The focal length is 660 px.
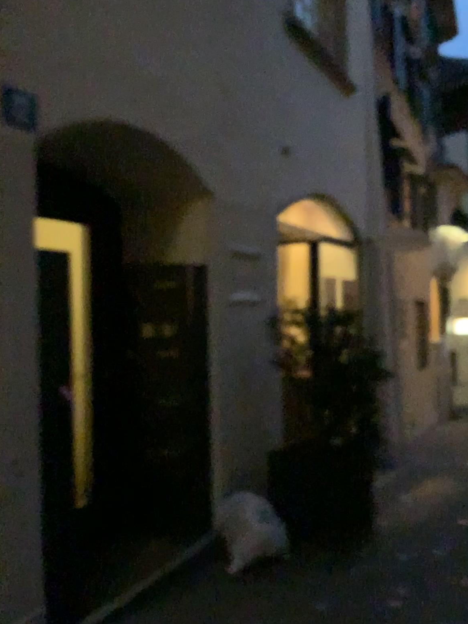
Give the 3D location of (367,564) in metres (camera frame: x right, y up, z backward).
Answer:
(0.79, -1.48, -3.92)

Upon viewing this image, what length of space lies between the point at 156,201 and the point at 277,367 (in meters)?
1.43

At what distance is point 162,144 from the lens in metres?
3.63

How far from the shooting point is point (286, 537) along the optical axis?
13.5 ft

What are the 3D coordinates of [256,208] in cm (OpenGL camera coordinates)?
(16, 73, -462)

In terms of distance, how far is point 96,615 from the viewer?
3077mm

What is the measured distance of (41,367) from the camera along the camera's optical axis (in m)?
2.73

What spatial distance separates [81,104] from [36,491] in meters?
1.66

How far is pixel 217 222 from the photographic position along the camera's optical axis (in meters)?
4.23

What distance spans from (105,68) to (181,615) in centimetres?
258

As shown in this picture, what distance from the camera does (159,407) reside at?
414 centimetres

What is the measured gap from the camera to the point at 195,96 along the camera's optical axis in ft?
12.7

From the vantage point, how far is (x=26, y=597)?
2634 mm

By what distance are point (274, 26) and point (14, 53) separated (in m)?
2.81

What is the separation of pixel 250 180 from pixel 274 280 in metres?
0.72

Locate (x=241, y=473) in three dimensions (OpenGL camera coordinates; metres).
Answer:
(0.05, -1.07, -4.43)

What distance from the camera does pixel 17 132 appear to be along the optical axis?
8.53 feet
